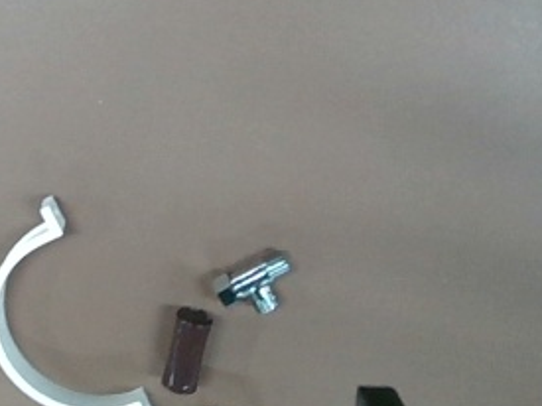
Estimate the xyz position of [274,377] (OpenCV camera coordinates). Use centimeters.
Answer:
(0.1, 13.9, 63.4)

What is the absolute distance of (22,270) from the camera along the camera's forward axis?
59.0cm

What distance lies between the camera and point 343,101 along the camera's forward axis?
575mm

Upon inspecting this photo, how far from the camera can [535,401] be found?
658mm

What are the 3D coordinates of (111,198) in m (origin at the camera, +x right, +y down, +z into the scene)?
(-0.123, -0.004, 0.580)

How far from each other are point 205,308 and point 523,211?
255mm

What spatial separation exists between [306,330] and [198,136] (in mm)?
178

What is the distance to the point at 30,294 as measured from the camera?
597 millimetres

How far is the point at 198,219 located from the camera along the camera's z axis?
0.591m

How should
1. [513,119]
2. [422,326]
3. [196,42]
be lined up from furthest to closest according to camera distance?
[422,326]
[513,119]
[196,42]

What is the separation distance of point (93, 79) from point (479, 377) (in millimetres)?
387

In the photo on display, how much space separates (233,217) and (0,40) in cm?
22.1

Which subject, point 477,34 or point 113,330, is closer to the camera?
point 477,34

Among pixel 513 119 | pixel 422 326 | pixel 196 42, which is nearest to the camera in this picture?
pixel 196 42

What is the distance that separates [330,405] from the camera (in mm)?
644

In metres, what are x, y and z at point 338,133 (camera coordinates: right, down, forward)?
(0.049, -0.053, 0.581)

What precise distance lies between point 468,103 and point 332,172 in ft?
0.368

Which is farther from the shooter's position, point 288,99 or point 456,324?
point 456,324

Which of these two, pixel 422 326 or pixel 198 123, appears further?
pixel 422 326

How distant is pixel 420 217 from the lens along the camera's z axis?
0.606m

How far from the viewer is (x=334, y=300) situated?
0.619 metres

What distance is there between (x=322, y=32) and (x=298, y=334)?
9.37 inches

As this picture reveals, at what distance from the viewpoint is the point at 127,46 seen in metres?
0.549
